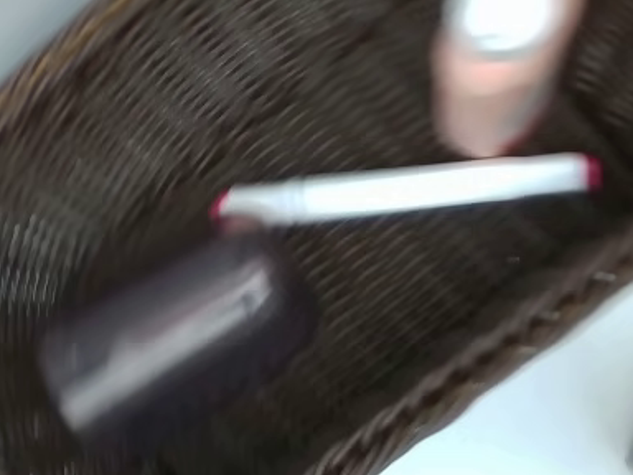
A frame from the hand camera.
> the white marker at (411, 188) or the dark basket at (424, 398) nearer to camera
The dark basket
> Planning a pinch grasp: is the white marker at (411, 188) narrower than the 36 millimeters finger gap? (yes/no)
Yes
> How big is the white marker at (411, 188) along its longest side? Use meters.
0.155 meters
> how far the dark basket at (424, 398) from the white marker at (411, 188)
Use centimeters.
10.7 centimeters
